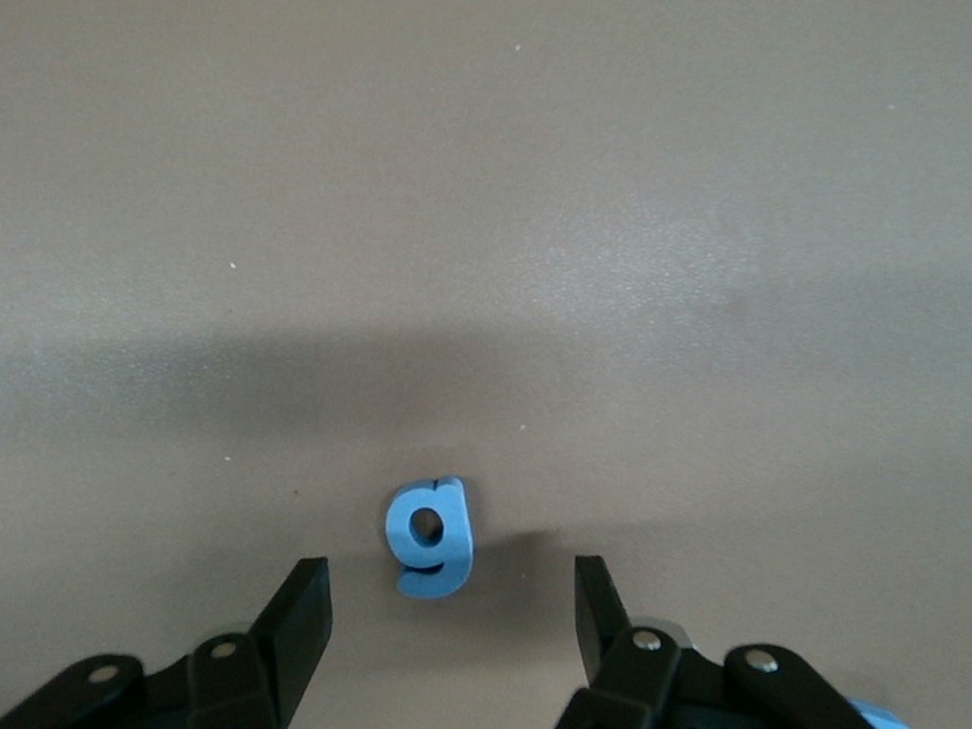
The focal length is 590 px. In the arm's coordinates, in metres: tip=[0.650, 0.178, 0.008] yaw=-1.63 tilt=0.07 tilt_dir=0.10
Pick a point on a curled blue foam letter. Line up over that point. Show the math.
Curled blue foam letter: pixel (436, 561)
Where the gripper would land: (452, 570)
Offset right in the image ≈ -0.004 m
Offset up in the image ≈ 0.003 m
Image right, in the arm's axes = (cos(yaw), sin(yaw)) = (cos(-1.63), sin(-1.63)) = (-0.059, -0.998)
Image up, in the arm's axes = (-sin(yaw), cos(yaw)) = (0.998, -0.059)
Move = offset right × image right + offset up × image up = -0.004 × (-0.059, -0.998) + 0.003 × (0.998, -0.059) = (0.003, 0.004) m
Goal = tip + move = (0.650, 0.178) + (0.003, 0.004) = (0.653, 0.182) m
Length of the move = √(0.003² + 0.004²) = 0.005 m
Lined up before moving (within 0.02 m)? 0.005 < 0.02, so yes
